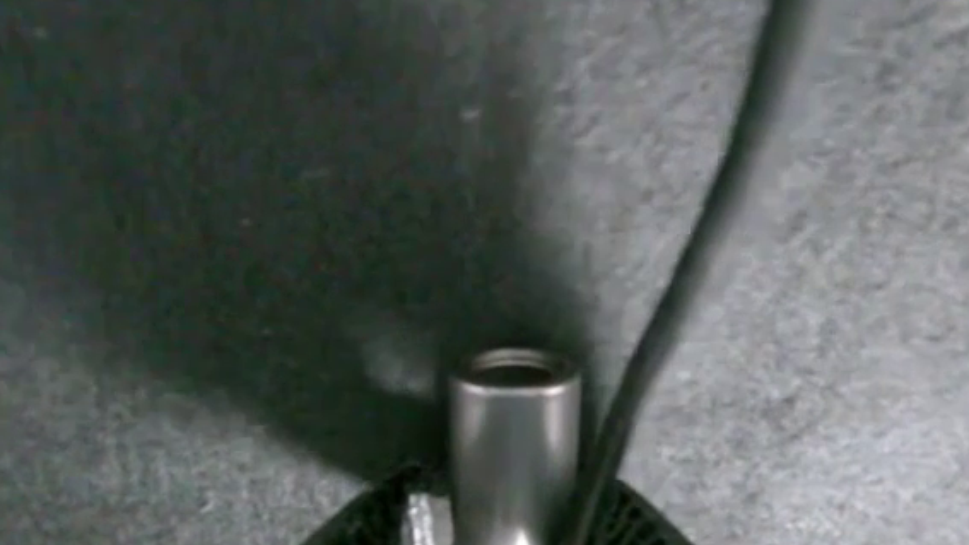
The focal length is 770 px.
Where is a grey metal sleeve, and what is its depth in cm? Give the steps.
Pixel: (513, 424)
Endpoints: (453, 480), (575, 480)
Apparent span = 575 - 453 = 122 px
True span: about 1.8 cm
Depth = focal length * true span / apparent span = 770 * 1.8 / 122 = 11.4 cm
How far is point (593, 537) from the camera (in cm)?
11.5
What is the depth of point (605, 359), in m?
0.113
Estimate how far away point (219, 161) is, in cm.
10.3
